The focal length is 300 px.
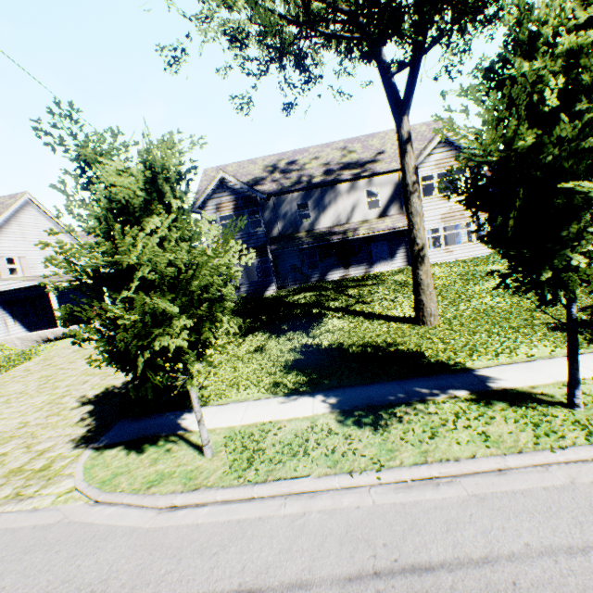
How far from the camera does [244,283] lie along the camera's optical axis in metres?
21.5

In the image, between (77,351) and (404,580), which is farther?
(77,351)

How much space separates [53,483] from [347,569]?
20.4 ft

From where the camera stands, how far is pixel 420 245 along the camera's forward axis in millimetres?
10594

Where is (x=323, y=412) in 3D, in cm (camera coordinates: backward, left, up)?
(-683, -63, -268)

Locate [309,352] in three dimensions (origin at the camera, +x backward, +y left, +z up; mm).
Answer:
(-10586, -447, -2001)

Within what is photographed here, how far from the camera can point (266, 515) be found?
4469 millimetres

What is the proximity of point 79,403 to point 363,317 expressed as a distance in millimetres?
10986

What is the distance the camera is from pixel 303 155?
81.6 ft

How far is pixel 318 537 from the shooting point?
3969mm

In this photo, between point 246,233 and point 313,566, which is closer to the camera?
point 313,566

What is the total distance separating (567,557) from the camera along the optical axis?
3232mm

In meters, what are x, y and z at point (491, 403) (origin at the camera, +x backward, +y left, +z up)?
(-6.03, -3.96, -2.18)

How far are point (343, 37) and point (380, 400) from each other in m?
13.6

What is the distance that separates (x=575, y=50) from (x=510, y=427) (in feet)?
19.0

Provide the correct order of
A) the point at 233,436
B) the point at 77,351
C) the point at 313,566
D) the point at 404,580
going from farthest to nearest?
the point at 77,351 > the point at 233,436 > the point at 313,566 > the point at 404,580

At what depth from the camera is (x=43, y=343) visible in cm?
2036

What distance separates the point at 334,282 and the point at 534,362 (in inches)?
565

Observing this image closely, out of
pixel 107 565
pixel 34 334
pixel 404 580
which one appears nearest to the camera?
pixel 404 580

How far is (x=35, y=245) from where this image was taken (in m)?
3.62

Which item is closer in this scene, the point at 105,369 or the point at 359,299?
the point at 105,369

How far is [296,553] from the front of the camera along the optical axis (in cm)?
381

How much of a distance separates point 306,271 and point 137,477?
1781 cm
